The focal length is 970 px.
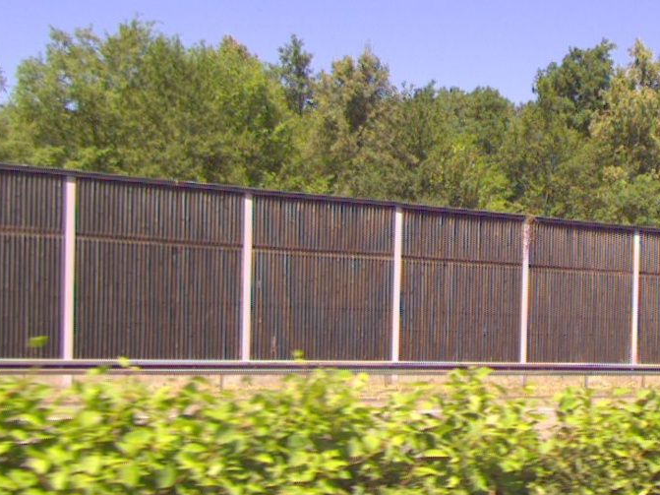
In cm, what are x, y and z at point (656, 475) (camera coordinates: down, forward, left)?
(102, 430, -152)

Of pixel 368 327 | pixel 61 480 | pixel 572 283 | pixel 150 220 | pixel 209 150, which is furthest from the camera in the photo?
pixel 209 150

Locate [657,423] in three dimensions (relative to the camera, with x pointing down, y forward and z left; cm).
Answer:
(82, 449, -159)

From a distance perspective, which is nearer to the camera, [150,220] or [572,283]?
[150,220]

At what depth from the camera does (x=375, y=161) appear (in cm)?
4383

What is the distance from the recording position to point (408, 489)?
3.82 metres

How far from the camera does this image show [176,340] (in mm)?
24074

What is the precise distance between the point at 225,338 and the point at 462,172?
20447 millimetres

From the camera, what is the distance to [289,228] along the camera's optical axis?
25.2m

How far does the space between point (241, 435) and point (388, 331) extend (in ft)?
73.0

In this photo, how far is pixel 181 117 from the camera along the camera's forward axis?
125 ft

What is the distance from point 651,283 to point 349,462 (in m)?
27.1

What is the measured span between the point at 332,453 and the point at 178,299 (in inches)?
810

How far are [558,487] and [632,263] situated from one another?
2607 centimetres

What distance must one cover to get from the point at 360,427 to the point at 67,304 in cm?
2013

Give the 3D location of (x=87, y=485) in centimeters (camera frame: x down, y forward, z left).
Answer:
(81, 356, 84)

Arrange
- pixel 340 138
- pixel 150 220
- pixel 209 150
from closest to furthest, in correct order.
1. pixel 150 220
2. pixel 209 150
3. pixel 340 138

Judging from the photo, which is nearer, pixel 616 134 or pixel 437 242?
pixel 437 242

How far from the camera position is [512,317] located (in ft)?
89.6

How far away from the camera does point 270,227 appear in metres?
25.0

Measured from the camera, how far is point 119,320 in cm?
2371

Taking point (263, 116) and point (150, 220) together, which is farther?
point (263, 116)

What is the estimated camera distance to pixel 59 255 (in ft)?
76.5
